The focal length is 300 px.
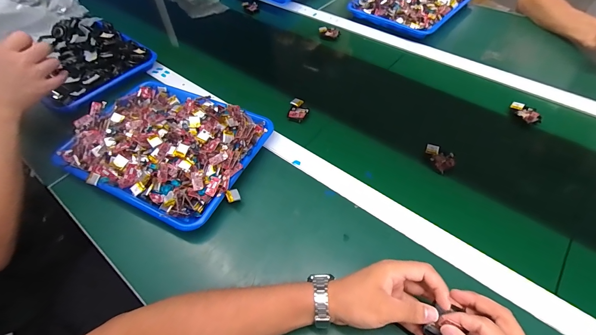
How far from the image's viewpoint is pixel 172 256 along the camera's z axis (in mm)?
453

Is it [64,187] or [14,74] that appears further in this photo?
[64,187]

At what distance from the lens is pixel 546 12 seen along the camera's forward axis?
2.340 ft

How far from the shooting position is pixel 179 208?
45.0cm

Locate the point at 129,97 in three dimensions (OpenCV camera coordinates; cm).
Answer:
(-33.3, -13.9, 59.9)

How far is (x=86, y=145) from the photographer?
0.51 meters

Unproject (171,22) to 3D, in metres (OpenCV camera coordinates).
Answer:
(-0.580, -0.667, 1.389)

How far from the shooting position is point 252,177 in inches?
19.70

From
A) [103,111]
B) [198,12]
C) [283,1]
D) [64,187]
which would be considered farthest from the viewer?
[198,12]

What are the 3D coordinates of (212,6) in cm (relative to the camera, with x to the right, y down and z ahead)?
(-32.7, -61.4, 115.1)

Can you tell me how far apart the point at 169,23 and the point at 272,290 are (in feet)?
4.66

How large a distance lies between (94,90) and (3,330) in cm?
47.0

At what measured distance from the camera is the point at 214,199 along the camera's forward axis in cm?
45.5

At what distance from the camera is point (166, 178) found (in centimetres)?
47.8

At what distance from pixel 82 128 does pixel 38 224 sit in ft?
0.70

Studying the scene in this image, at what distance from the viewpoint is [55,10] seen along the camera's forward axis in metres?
0.73

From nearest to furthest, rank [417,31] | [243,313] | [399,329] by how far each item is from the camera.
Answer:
1. [243,313]
2. [399,329]
3. [417,31]

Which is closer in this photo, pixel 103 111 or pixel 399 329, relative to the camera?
pixel 399 329

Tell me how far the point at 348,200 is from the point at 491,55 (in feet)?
1.70

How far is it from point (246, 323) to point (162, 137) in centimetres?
33.4

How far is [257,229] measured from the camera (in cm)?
45.0

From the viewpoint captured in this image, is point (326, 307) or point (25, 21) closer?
point (326, 307)

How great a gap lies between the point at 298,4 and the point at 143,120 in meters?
0.56
